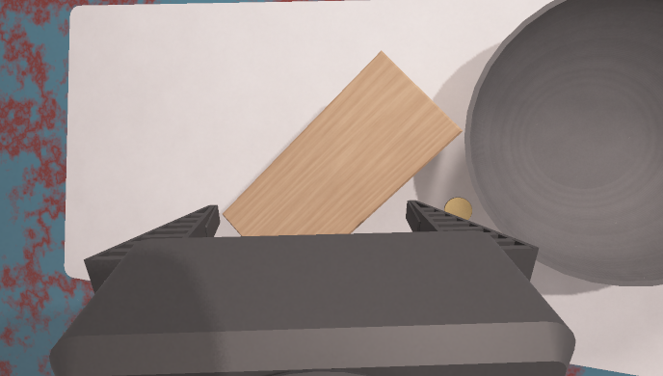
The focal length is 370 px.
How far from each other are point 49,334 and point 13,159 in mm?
167

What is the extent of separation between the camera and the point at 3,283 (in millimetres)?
346

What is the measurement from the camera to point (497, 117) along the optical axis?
0.783 ft

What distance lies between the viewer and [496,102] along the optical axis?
234 mm

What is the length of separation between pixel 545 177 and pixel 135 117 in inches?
12.47

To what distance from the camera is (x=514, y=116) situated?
244 millimetres

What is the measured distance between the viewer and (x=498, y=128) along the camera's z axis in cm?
24.1

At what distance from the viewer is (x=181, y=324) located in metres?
0.06

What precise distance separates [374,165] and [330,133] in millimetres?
30

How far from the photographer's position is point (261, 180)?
0.21m

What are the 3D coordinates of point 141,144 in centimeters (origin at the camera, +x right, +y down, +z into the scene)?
(-16.1, -3.7, 30.5)

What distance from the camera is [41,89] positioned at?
322 mm

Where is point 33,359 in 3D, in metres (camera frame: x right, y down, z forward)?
(-0.285, 0.163, 0.345)

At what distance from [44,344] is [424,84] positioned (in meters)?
0.41
